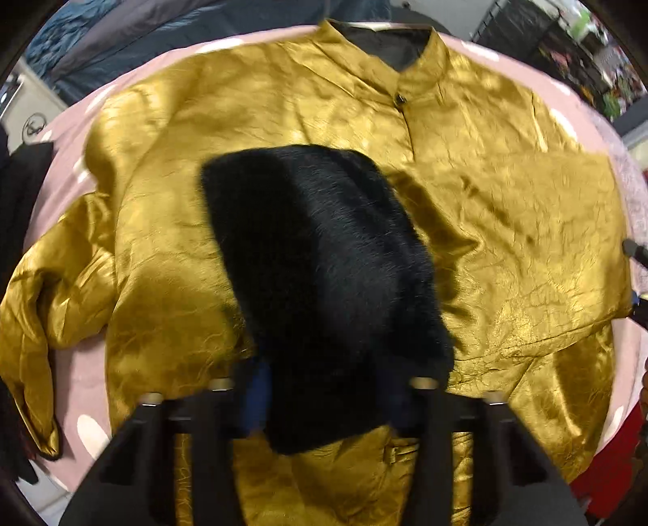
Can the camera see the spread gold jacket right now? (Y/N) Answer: Y.
